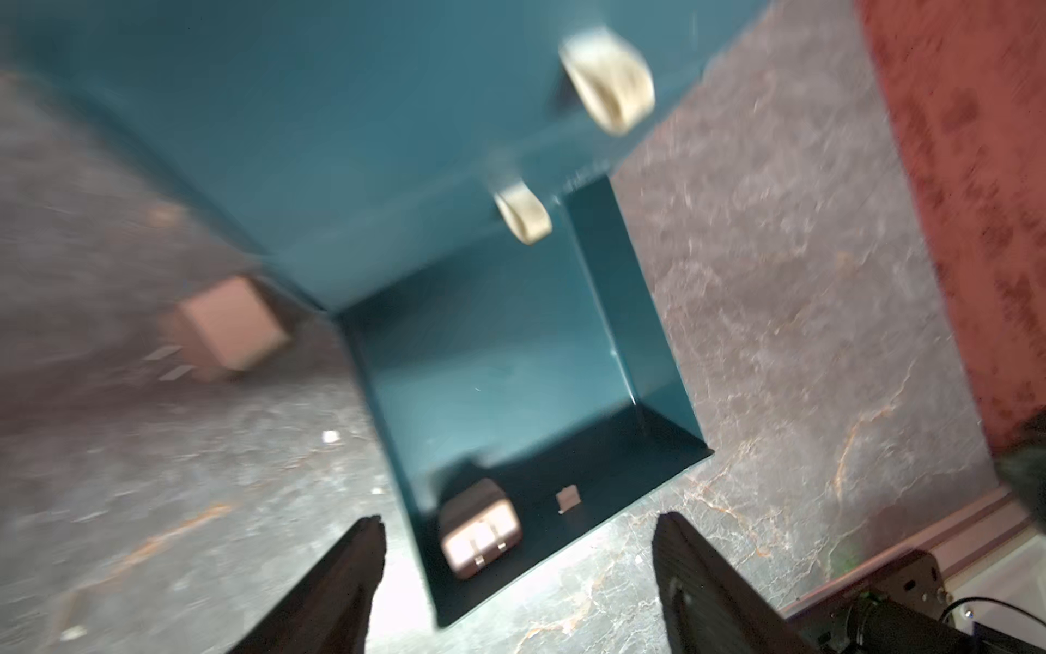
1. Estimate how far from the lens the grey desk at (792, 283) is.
36.0 centimeters, roughly.
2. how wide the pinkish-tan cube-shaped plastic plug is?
Probably around 4.4 centimeters.
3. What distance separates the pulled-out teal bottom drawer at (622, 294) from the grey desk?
Straight line: 21.6 centimeters.
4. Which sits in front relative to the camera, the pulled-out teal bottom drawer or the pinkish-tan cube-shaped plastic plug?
The pinkish-tan cube-shaped plastic plug is closer.
